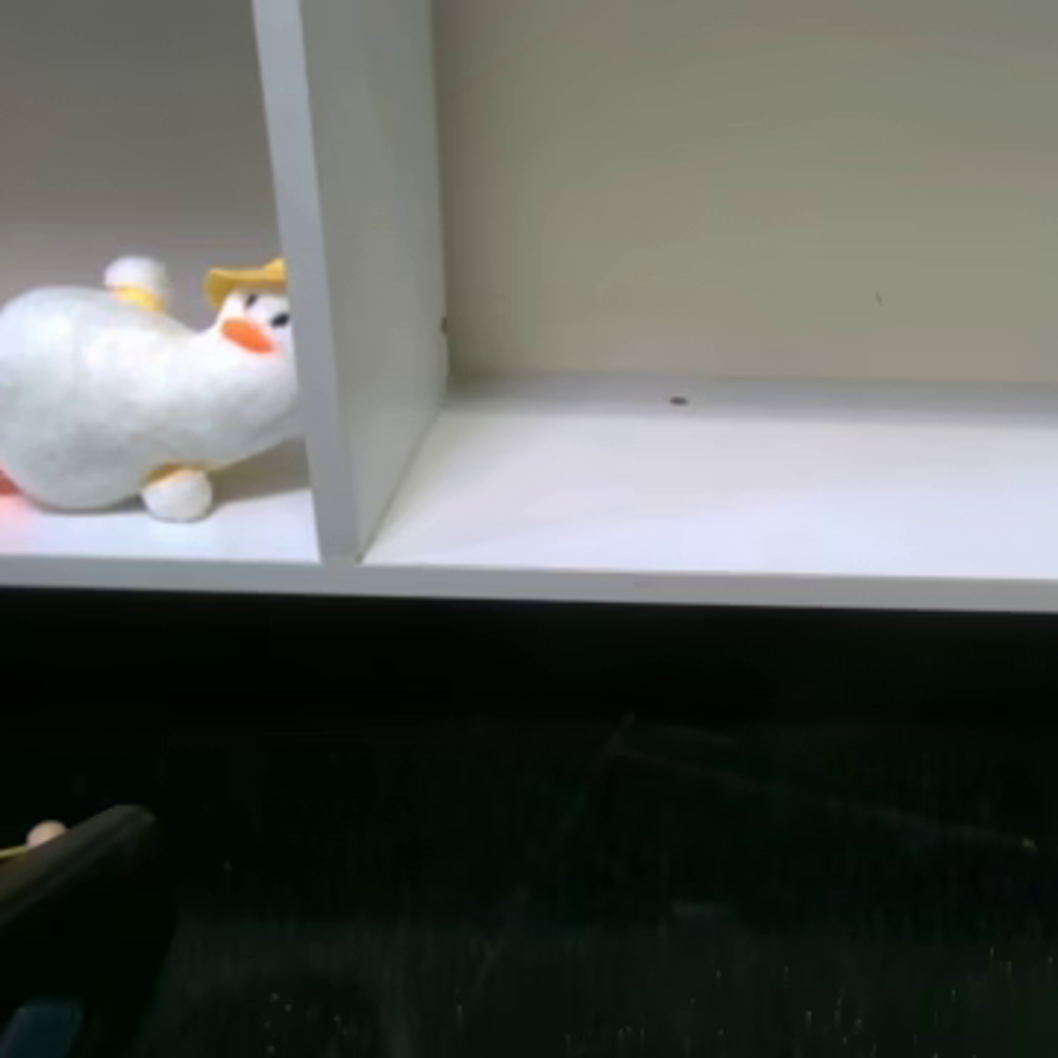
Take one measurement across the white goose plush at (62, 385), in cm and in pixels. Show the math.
True size: about 7.4 cm
Opposite edges: (60, 507), (65, 289)
Apparent size = sqrt((65 - 60)^2 + (507 - 289)^2) = 218 px
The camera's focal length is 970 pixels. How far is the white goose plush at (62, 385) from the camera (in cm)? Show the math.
Distance from the camera = focal length * true size / apparent size = 970 * 7.4 / 218 = 32.9 cm
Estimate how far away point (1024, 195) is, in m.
0.447
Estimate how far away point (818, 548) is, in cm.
33.5
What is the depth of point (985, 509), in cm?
36.6
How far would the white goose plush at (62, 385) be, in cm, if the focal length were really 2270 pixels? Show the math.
Distance from the camera = focal length * true size / apparent size = 2270 * 7.4 / 218 = 77.1 cm
